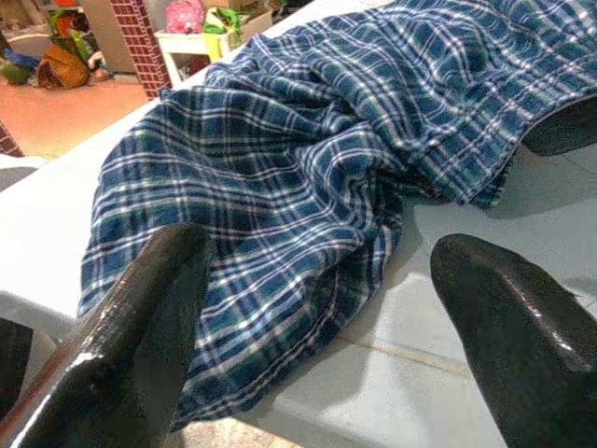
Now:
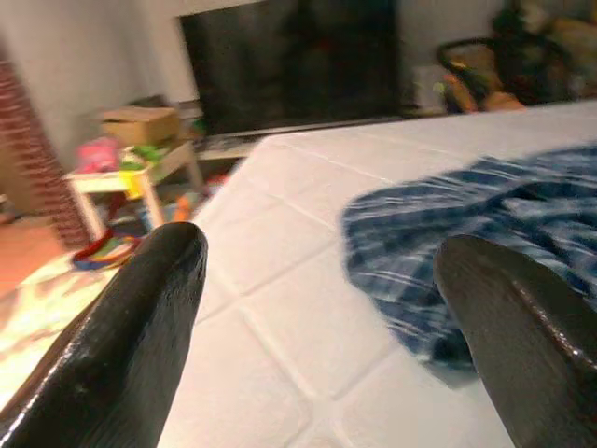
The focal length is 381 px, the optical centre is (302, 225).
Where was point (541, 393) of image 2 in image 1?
on the gripper
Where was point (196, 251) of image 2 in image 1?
on the gripper
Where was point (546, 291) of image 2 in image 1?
on the gripper
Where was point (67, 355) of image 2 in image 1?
on the gripper
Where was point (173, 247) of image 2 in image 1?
on the gripper
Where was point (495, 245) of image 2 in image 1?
on the gripper
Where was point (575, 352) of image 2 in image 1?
on the gripper
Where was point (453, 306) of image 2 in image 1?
on the gripper
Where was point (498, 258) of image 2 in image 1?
on the gripper
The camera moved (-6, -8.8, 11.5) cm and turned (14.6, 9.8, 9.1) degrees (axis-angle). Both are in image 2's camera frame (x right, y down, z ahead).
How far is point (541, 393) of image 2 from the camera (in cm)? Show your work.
Same point in image 1: it moves with the camera, so can't triangulate
Depth by eye ≈ 6.5 cm
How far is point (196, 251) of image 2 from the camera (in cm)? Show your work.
Same point in image 1: it moves with the camera, so can't triangulate
Depth by eye ≈ 8.9 cm
